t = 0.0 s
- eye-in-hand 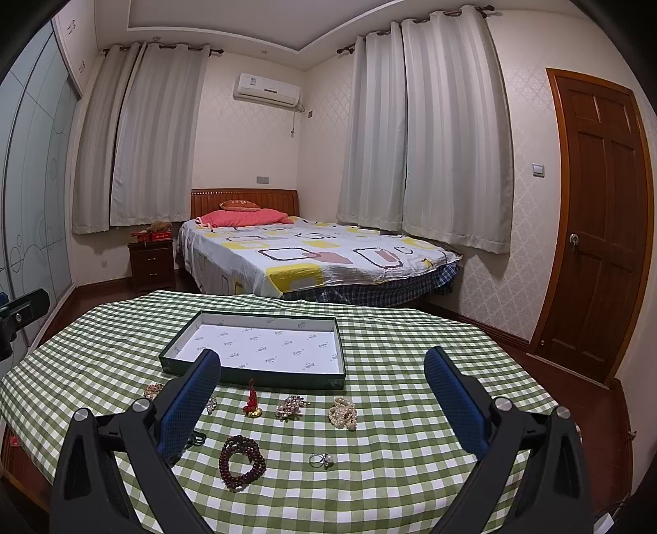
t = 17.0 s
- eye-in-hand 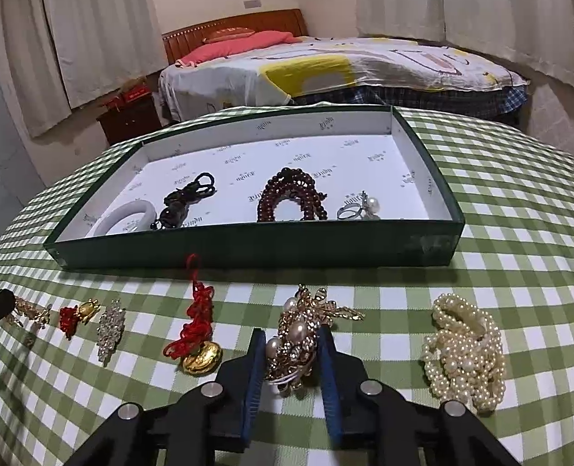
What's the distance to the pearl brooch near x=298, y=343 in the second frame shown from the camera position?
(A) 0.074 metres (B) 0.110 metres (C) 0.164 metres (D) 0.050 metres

B

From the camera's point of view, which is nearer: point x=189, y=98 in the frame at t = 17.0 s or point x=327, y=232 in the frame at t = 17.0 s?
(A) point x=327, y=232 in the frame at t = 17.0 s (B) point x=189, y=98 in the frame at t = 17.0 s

A

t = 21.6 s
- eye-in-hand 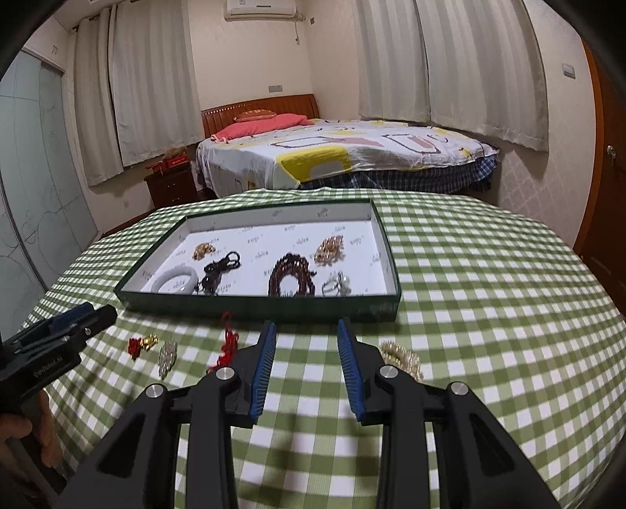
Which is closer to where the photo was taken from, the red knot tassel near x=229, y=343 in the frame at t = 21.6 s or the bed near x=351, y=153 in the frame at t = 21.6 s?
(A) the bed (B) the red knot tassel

B

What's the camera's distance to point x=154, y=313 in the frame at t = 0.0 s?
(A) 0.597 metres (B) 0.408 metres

A

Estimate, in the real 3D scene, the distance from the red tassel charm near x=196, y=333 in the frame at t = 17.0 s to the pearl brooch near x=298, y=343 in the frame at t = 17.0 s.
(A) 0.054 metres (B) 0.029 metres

A

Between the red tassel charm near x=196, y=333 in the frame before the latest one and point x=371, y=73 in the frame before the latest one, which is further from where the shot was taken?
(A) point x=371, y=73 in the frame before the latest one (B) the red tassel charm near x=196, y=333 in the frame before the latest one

A

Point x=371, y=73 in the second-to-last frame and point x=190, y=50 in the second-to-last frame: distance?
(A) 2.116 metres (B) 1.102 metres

A

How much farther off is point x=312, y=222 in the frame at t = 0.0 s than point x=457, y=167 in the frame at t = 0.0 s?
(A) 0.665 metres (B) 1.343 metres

B

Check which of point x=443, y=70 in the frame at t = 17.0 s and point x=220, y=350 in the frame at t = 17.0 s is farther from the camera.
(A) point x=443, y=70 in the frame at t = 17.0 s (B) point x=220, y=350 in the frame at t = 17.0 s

A

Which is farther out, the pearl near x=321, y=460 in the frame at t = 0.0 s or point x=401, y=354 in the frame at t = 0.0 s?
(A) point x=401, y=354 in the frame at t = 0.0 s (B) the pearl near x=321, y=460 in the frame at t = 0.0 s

A

